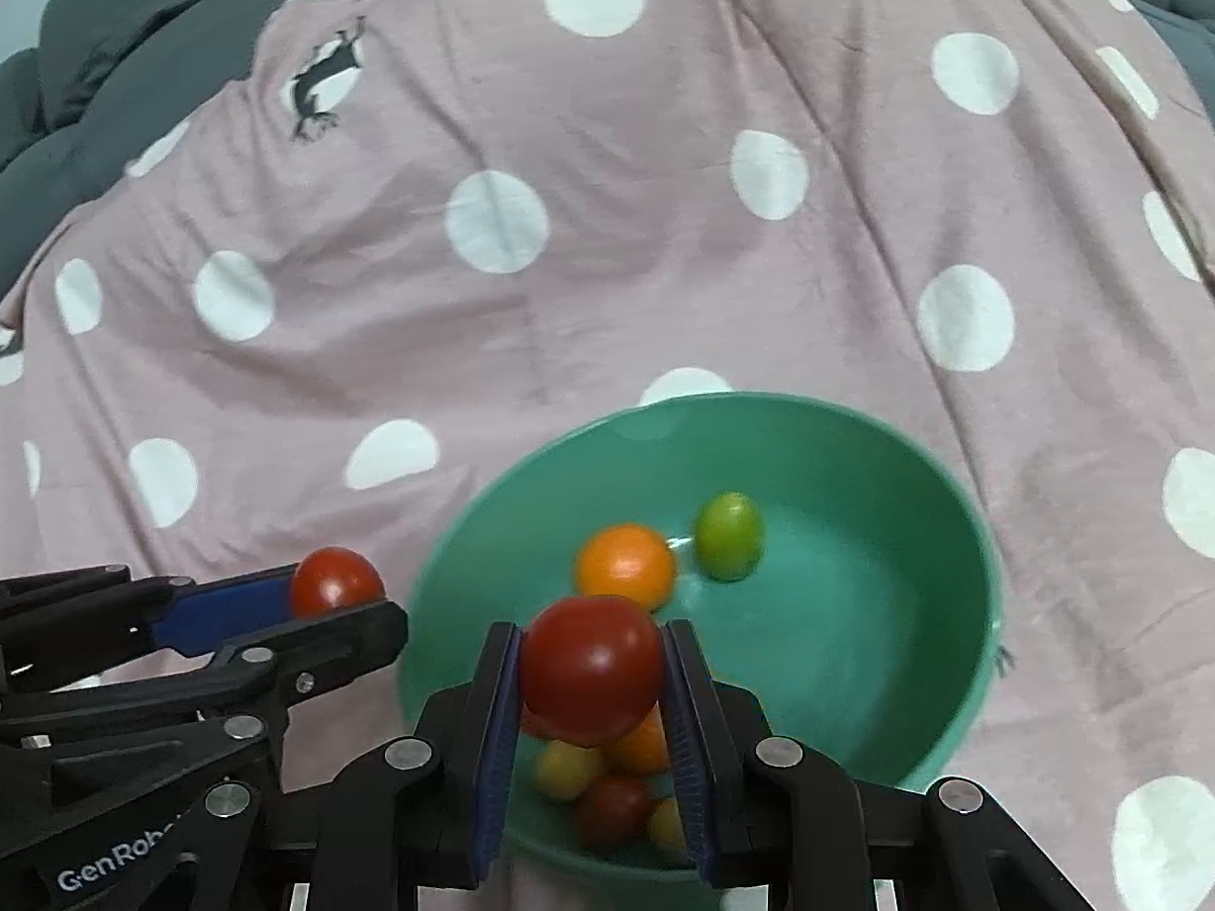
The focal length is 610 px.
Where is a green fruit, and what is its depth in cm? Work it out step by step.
Position in the image: (728, 533)
Edges: (694, 537), (764, 537)
Span in the image = 764 - 694 = 70 px
True span ≈ 3.1 cm
Distance = focal length * true span / span in the image = 610 * 3.1 / 70 = 27.0 cm
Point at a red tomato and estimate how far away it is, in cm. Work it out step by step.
Position in the image: (591, 662)
Edges: (519, 671), (662, 671)
Span in the image = 662 - 519 = 143 px
True span ≈ 2.6 cm
Distance = focal length * true span / span in the image = 610 * 2.6 / 143 = 11.1 cm
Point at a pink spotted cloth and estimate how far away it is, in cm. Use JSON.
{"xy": [569, 171], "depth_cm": 36.0}
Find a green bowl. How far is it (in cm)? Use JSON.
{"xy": [866, 622], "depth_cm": 23.4}
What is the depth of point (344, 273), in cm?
37.3
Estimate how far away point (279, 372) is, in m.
0.397
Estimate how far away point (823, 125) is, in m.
0.358
